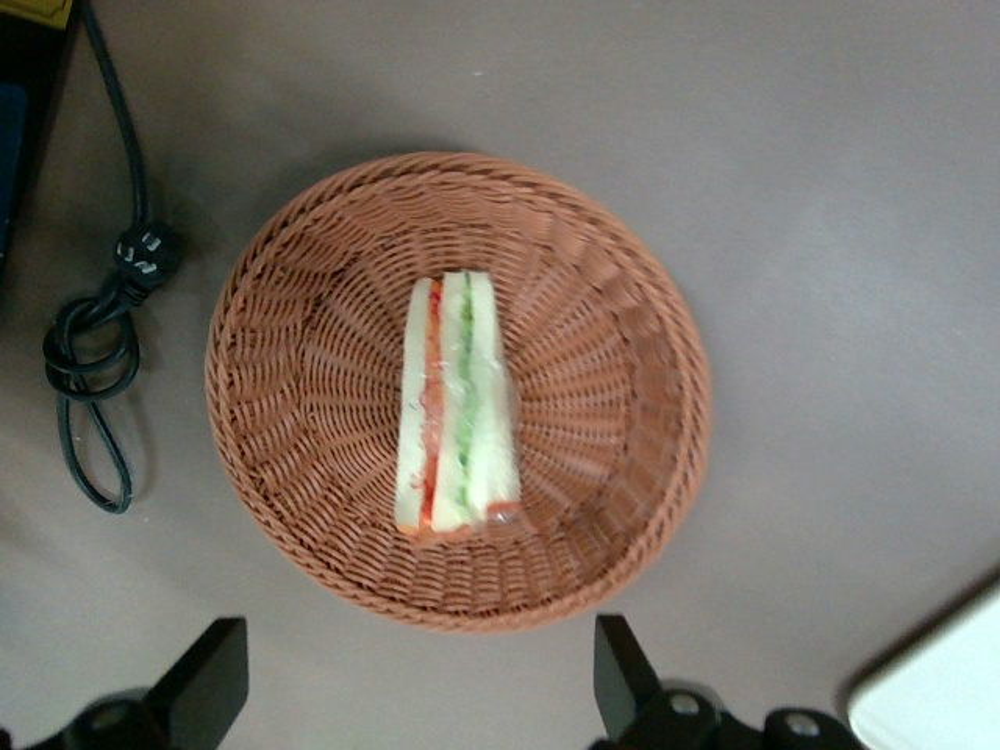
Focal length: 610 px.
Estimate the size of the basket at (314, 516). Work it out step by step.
Real size ≈ 28.9 cm
Edge pixels: (289, 201), (624, 583)
Size in the image = sqrt((624 - 289)^2 + (583 - 201)^2) = 508 px
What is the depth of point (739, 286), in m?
0.358
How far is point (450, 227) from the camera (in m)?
0.356
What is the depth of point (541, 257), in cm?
35.6
